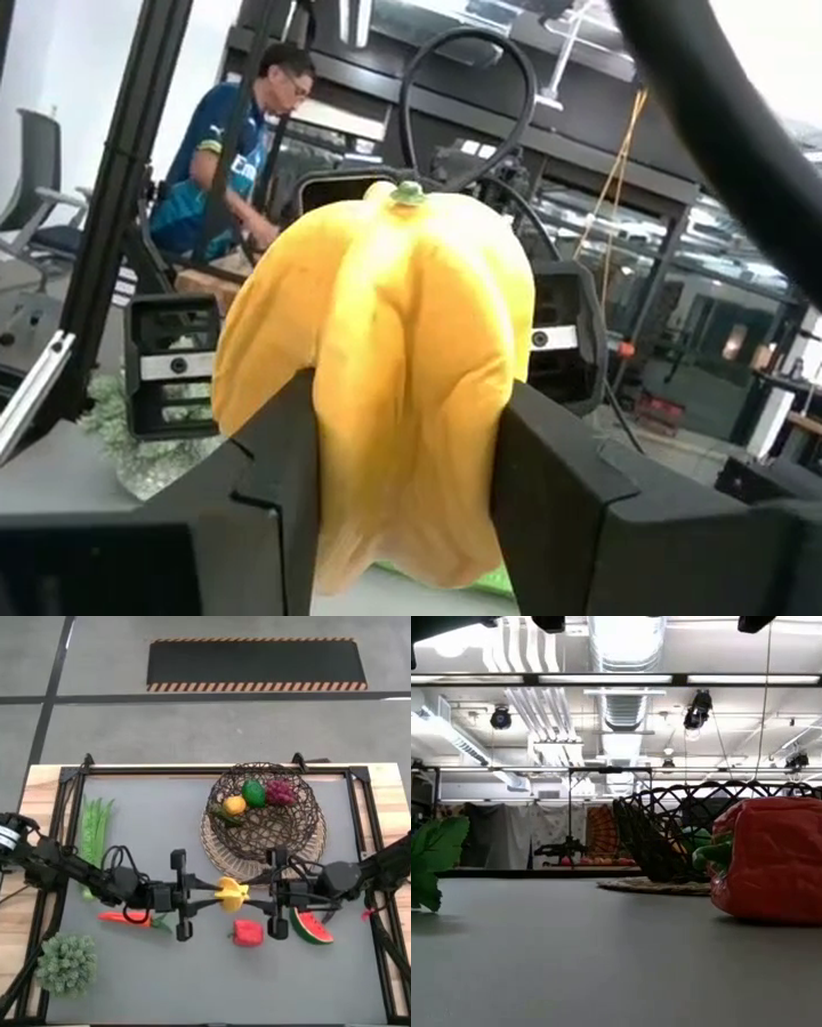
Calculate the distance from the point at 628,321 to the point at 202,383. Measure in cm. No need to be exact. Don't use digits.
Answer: Four hundred seventy-nine centimetres
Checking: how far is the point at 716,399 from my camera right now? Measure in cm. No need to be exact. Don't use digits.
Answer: Four hundred seventy centimetres
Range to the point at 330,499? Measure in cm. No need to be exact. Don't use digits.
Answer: Nine centimetres
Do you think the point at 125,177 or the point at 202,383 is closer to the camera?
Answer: The point at 202,383
